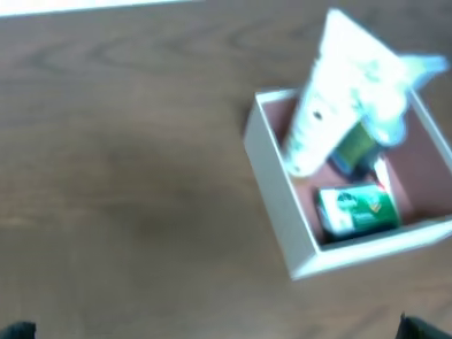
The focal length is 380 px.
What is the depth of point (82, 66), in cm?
52.8
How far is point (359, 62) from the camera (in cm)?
30.4
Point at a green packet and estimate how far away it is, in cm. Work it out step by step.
Pixel: (358, 212)
Edges: (318, 216), (394, 202)
Span in the image = √((394 - 318)² + (216 - 202)²) = 77 px
Real span ≈ 9.4 cm
Distance from the camera = focal length × real span / span in the image = 380 × 9.4 / 77 = 46.4 cm
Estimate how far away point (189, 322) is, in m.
0.393
